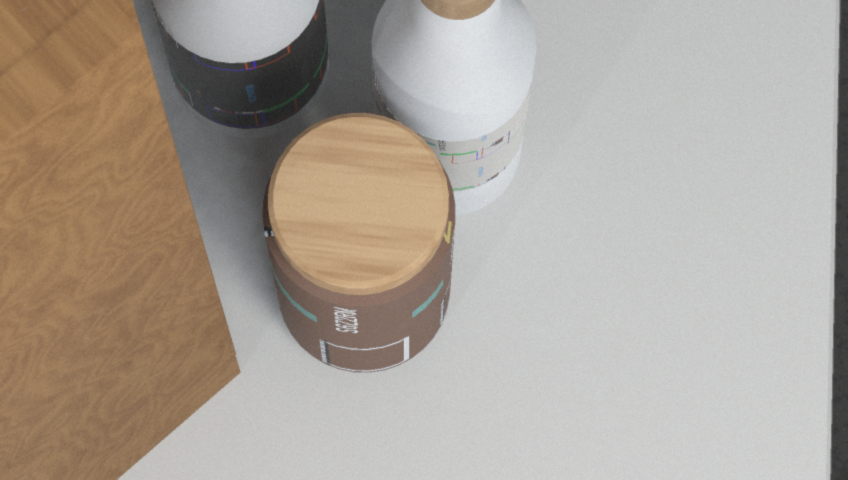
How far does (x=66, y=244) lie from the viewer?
0.816 meters

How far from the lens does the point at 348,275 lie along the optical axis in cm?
100.6

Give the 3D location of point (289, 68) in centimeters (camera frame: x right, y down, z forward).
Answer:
(-5.2, -6.6, 110.0)

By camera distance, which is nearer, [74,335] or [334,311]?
[74,335]

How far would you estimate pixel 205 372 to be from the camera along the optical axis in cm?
110.1

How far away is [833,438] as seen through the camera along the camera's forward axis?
196.2cm

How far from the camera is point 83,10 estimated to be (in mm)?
710

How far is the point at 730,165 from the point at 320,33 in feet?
0.604

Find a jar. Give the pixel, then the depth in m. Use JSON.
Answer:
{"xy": [360, 241], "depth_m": 1.009}

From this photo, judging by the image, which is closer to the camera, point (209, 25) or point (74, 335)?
point (74, 335)

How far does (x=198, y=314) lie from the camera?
1.012 m

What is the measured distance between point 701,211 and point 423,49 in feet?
0.685

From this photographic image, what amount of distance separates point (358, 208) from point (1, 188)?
0.294 meters

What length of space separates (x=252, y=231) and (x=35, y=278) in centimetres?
34.8

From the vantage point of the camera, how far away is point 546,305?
1.160 m

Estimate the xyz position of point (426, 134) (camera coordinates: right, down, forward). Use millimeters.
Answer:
(1, -39, 1054)

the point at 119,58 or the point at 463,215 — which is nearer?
the point at 119,58

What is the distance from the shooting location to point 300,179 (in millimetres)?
1014
